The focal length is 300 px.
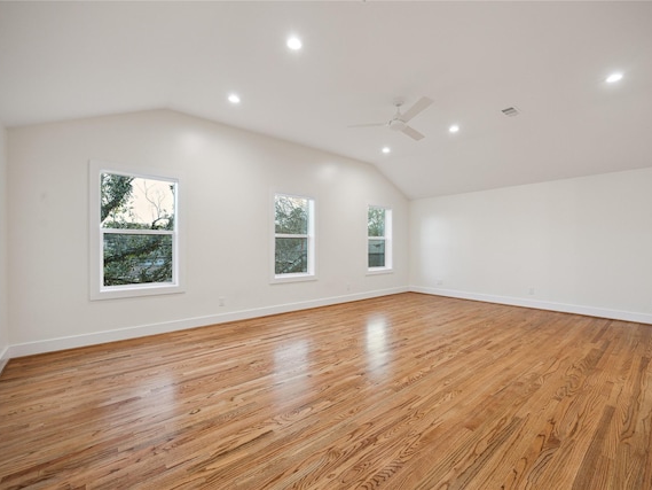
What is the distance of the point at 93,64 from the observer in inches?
102

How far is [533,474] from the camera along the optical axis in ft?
4.98

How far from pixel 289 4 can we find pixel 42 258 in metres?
3.60

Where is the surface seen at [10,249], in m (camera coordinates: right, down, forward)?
(-3.24, 0.05, 3.23)

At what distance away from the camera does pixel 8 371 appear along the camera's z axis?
9.54ft

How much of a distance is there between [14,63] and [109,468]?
9.20ft

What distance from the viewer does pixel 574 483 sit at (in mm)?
1455

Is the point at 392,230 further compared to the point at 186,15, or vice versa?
the point at 392,230

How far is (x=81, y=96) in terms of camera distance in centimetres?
308

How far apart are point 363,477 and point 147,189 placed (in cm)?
416

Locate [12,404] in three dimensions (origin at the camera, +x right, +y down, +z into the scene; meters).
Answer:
(-2.33, 1.19, 2.34)

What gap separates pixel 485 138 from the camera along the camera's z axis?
4856mm

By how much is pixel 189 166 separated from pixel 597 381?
17.2 ft

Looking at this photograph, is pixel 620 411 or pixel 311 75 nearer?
pixel 620 411

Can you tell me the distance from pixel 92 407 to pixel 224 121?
376 cm

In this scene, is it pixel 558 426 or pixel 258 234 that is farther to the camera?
pixel 258 234

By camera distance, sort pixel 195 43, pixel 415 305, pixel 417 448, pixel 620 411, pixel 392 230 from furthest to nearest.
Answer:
pixel 392 230 > pixel 415 305 > pixel 195 43 > pixel 620 411 > pixel 417 448

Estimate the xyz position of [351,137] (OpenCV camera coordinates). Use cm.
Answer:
(44, -181, 502)

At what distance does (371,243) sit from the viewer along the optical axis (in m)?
7.08

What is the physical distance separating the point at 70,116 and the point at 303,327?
3733 millimetres

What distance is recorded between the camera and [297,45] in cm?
265

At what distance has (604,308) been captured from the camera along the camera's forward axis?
487 centimetres

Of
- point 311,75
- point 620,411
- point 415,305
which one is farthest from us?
point 415,305
